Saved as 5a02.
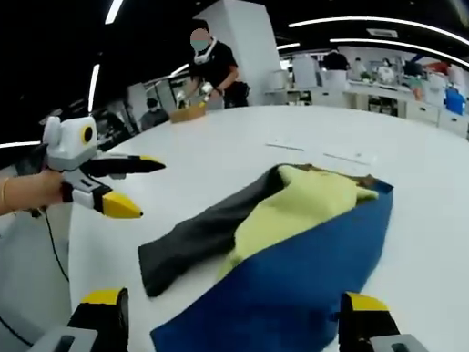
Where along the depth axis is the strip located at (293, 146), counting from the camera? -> 48.7 cm
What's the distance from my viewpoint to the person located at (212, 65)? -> 137.1 cm
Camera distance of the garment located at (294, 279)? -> 11.8 cm
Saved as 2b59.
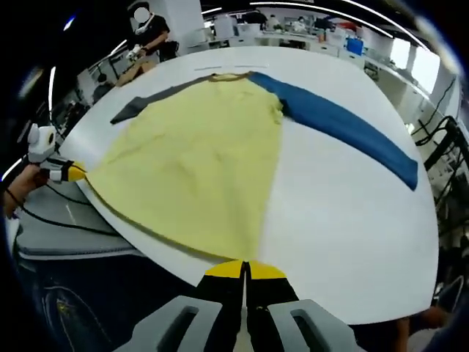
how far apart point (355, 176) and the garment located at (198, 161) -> 20.7 cm
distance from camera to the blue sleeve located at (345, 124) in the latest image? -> 21.0 cm
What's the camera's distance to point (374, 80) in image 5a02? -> 356.4 cm
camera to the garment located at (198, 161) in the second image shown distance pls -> 19.6 cm
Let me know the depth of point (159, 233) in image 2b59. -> 15.1 cm
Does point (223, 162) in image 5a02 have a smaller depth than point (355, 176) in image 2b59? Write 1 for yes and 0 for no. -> 0
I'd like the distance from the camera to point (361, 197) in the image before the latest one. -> 20.4 cm
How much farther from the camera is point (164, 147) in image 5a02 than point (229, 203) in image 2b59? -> 65.6 cm
